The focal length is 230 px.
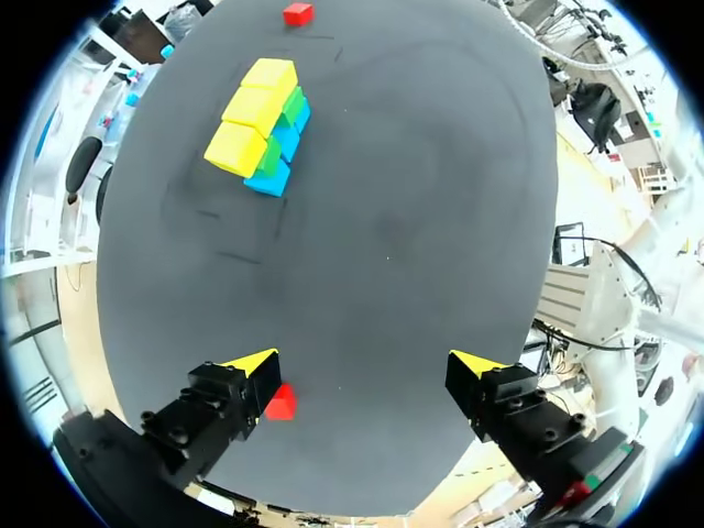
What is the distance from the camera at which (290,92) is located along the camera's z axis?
0.14 metres

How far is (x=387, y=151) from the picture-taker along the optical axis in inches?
8.32

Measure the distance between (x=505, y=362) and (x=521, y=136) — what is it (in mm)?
305

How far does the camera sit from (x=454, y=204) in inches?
8.74

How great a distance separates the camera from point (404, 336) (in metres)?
0.23

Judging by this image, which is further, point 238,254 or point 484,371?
point 238,254

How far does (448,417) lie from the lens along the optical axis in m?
0.25

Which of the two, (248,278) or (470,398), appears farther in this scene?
(248,278)

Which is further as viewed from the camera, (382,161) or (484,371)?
(382,161)

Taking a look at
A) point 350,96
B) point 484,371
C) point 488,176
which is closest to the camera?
point 484,371

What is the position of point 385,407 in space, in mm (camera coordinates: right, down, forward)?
(28, 165, 240)

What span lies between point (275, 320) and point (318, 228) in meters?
0.10

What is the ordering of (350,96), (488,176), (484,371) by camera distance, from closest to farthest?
(484,371), (350,96), (488,176)

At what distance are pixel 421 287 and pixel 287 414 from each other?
7.68 inches

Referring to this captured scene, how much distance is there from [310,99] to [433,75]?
0.16m

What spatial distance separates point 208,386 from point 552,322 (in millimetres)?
661

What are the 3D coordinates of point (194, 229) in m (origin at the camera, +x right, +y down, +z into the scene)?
(-0.185, -0.044, 0.203)

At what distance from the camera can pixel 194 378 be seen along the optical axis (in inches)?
2.37

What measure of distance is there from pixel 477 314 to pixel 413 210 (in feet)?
0.45

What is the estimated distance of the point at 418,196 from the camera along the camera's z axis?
219mm

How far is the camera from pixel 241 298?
0.707 feet

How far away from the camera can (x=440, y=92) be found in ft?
0.68

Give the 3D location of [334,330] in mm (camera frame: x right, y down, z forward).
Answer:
(-28, 62, 226)
